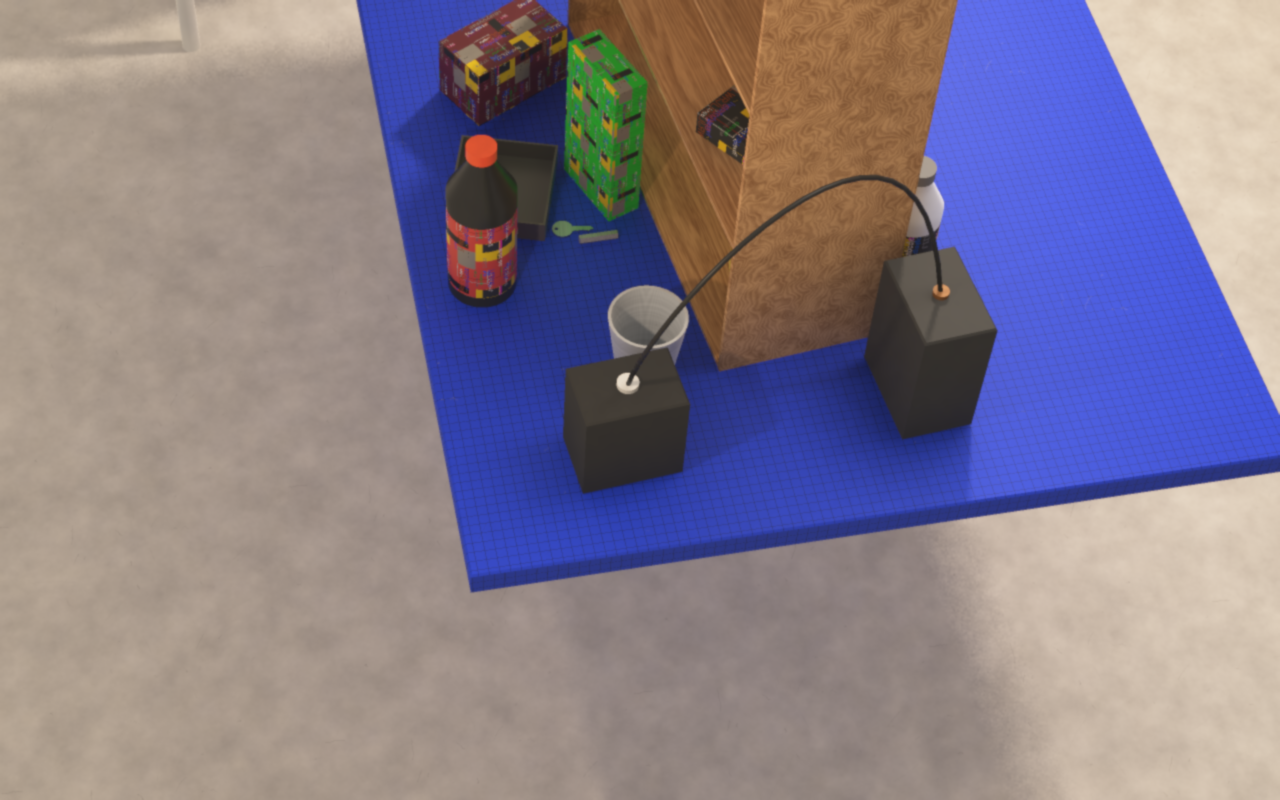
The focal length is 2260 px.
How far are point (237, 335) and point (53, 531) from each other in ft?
1.323

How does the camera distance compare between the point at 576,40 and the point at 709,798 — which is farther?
the point at 709,798

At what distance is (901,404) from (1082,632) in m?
0.952

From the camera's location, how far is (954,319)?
2100 millimetres

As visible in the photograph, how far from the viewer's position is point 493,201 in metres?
2.160

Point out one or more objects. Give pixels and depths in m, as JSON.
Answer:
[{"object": "bottle", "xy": [481, 227], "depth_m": 2.176}]

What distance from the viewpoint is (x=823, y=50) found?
6.285 feet

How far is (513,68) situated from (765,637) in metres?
0.937

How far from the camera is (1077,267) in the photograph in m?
2.346

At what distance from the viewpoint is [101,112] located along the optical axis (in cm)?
349.6

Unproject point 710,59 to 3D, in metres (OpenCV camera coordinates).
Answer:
(0.070, -0.338, 2.244)

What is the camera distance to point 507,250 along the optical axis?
2.221 m

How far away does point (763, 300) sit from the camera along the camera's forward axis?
7.117ft

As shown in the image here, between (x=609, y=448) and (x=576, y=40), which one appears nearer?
(x=609, y=448)

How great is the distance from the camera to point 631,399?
207.3 centimetres

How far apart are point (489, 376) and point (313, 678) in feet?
2.742

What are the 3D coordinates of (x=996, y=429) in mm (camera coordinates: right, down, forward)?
(349, 29, 2213)

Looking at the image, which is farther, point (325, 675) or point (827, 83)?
point (325, 675)
